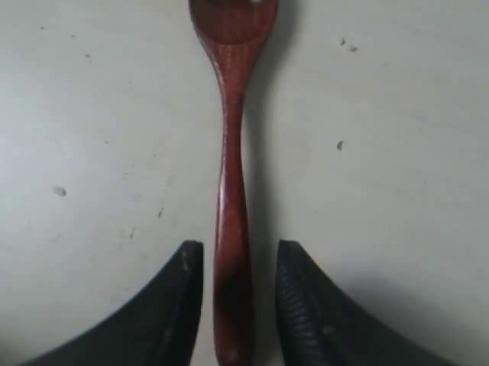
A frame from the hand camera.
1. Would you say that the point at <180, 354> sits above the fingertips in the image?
no
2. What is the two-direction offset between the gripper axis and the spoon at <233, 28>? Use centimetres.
left: 0.3 centimetres; up: 7.1 centimetres
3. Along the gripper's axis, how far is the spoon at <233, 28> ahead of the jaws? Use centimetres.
roughly 7.4 centimetres
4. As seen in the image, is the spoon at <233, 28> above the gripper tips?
yes
